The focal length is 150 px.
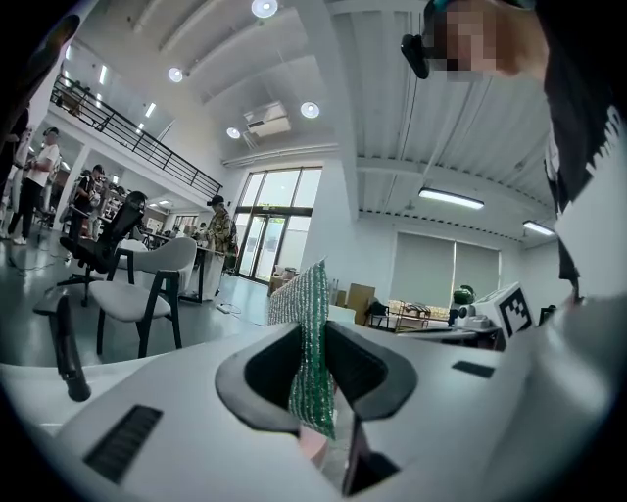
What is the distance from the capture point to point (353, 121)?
4.184 feet

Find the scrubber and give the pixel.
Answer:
(312, 332)

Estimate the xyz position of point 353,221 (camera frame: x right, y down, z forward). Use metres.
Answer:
(1.121, -0.758, 3.819)

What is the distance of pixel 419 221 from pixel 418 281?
60.99 inches

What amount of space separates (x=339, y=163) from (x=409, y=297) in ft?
14.24

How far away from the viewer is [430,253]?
10.427 ft

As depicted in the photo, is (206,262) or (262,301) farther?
(262,301)

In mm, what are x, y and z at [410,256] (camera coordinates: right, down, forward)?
(2514, 176, 3305)

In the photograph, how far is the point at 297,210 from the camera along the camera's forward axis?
15.048 ft

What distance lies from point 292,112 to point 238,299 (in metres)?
5.15

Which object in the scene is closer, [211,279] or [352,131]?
[352,131]

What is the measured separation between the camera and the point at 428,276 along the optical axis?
10.103ft

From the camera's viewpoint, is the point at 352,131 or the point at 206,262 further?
the point at 206,262

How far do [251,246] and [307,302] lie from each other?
5249 mm

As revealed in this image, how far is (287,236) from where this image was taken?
4.57m

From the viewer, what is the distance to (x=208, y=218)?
17.364ft

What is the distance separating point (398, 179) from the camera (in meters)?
2.23

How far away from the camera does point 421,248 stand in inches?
128.65
